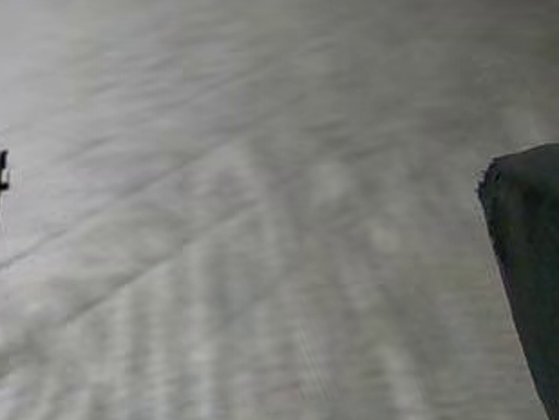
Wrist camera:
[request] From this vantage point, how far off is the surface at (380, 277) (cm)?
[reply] Estimated at 67.1 centimeters.
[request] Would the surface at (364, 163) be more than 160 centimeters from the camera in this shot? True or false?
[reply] False
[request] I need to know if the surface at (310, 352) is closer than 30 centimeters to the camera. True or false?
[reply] False
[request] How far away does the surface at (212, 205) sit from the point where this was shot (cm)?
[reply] The depth is 73.0 centimeters.
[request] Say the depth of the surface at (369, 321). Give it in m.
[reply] I'd estimate 0.629 meters.
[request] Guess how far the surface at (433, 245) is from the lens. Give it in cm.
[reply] About 71.0 centimeters.
